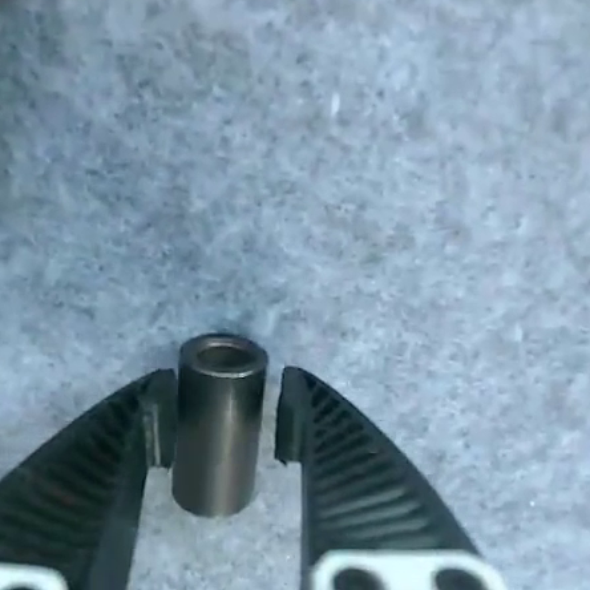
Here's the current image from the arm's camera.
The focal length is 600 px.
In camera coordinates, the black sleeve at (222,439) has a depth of 109 millimeters.
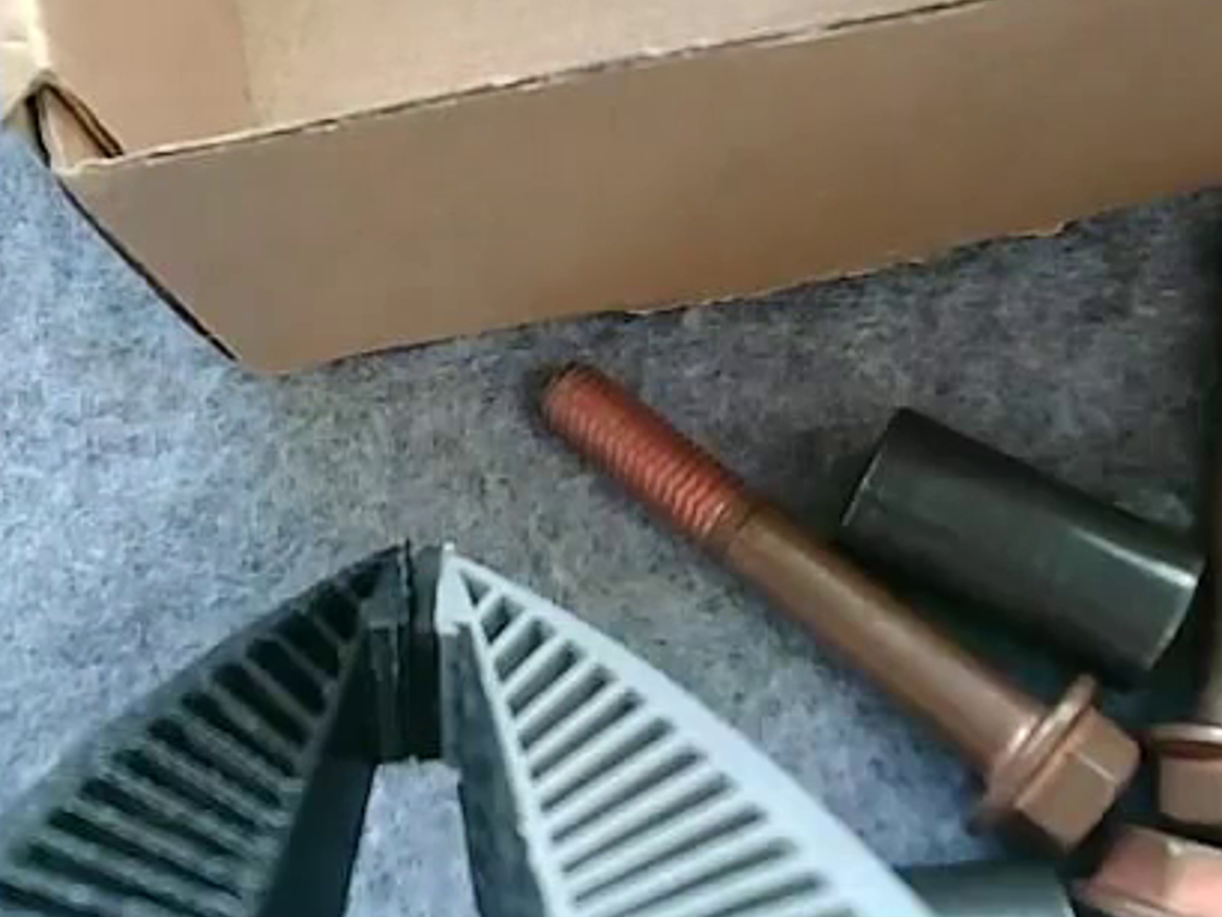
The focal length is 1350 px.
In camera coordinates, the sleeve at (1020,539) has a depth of 135 millimeters.
